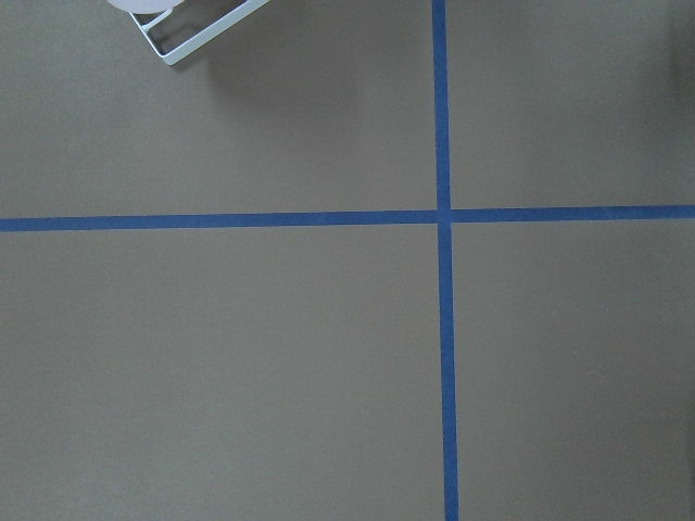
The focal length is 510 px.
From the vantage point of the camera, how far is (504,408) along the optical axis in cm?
36.0

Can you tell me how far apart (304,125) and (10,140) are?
22.3 centimetres

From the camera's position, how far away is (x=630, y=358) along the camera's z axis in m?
0.358

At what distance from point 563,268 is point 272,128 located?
23.4cm

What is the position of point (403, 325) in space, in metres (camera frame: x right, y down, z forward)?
(0.040, 0.045, 0.365)

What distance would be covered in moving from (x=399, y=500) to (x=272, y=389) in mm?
121

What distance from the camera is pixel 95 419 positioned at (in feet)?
1.222

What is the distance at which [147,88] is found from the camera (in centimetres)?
37.6

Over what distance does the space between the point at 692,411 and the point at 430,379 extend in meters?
0.185

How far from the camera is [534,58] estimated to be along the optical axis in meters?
0.365

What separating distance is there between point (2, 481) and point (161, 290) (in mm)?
187

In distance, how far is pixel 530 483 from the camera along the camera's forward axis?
14.11 inches

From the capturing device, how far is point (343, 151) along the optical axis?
36.9 cm

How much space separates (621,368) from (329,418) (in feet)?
0.692

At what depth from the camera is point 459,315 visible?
1.192 feet

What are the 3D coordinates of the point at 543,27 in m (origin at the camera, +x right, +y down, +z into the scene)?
(0.142, -0.171, 0.365)

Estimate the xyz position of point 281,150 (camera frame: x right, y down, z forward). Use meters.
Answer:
(-0.049, -0.083, 0.371)

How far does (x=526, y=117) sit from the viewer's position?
36.4 cm
